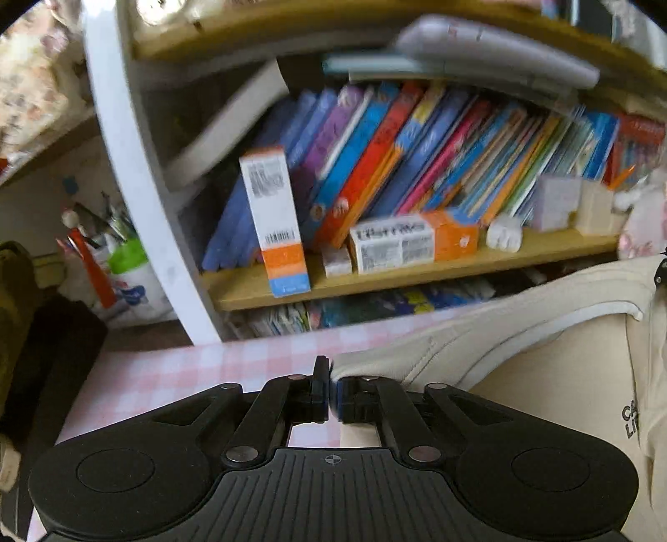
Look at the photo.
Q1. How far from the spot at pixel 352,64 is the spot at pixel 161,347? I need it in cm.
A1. 36.9 centimeters

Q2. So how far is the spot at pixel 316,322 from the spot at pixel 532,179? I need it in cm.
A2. 33.2 centimeters

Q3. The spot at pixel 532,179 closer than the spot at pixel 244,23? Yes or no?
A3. no

